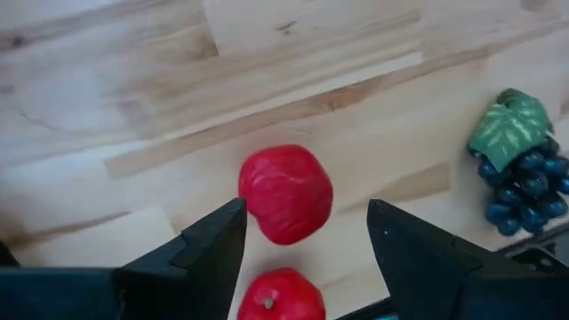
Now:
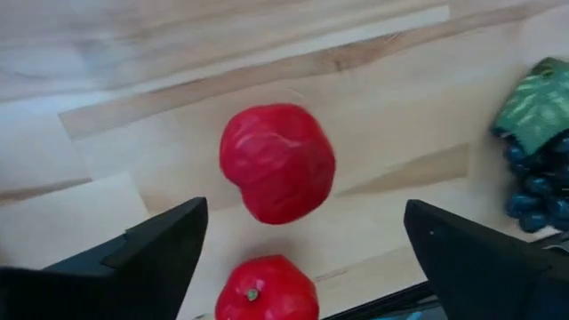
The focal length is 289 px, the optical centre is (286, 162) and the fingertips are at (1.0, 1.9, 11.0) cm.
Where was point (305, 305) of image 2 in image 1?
[314, 309]
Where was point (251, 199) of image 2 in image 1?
[266, 227]
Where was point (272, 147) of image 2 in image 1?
[282, 185]
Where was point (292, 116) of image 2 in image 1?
[296, 156]
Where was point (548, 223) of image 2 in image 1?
[521, 227]
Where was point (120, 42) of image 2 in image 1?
[153, 101]
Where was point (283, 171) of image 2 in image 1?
[291, 202]
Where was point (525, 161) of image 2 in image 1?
[497, 175]
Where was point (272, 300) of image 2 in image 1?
[286, 307]
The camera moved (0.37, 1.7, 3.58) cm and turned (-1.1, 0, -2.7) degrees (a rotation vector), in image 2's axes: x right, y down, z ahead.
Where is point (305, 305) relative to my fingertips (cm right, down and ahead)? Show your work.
In image 1: (314, 309)
Lens distortion: small
With the camera's turn undone = (314, 309) rotated by (1.1, 0, 2.7) degrees = (307, 303)
Shift in x = 307 − 305 = 2 px, too small to triangulate
Depth ≈ 17.7 cm
Right of the camera = (x − centre x) × depth ÷ focal length = (305 − 286) × 17.7 ÷ 289 = 1.2 cm
Down from the camera = (y − centre y) × depth ÷ focal length = (305 − 162) × 17.7 ÷ 289 = 8.8 cm
Offset = (right, down, depth) − fingertips = (1.2, 8.8, 17.7) − (1.0, 1.9, 11.0) = (0.2, 6.9, 6.7) cm
Is that point where the fingertips would close? no
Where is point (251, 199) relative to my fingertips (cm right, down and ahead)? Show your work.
In image 1: (266, 227)
Lens distortion: small
With the camera's turn undone = (266, 227) rotated by (1.1, 0, 2.7) degrees = (263, 220)
Shift in y = 220 − 199 = 21 px
Pixels from centre = 220 − 162 = 58 px
Depth = (focal length × move down − pixels from centre × move ahead) ÷ shift = (289 × 1.7 − 58 × 3.58) ÷ 21 = (491.3 − 207.64) ÷ 21 = 283.66 ÷ 21 = 13.5 cm
Right of the camera = (x − centre x) × depth ÷ focal length = (251 − 286) × 13.5 ÷ 289 = -1.6 cm
Down from the camera = (y − centre y) × depth ÷ focal length = (199 − 162) × 13.5 ÷ 289 = 1.7 cm
Offset = (right, down, depth) − fingertips = (-1.6, 1.7, 13.5) − (1.0, 1.9, 11.0) = (-2.6, -0.2, 2.5) cm
Is that point where the fingertips would close? no
